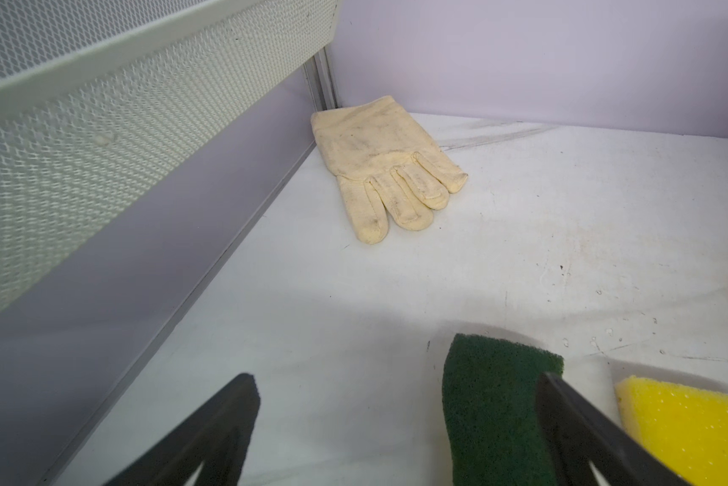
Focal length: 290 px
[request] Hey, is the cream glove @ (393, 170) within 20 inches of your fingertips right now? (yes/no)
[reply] Yes.
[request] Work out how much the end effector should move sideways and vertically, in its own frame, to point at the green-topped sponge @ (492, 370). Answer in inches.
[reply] Right by 2.2 inches, then down by 2.5 inches.
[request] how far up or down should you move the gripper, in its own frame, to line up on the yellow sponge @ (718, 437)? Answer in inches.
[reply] Down by 2.7 inches.
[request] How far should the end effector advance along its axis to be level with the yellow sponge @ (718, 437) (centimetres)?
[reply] Approximately 2.3 centimetres.
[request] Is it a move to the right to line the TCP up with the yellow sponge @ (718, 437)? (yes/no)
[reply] Yes.
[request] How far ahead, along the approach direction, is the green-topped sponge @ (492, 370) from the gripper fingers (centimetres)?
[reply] Approximately 5.6 centimetres.
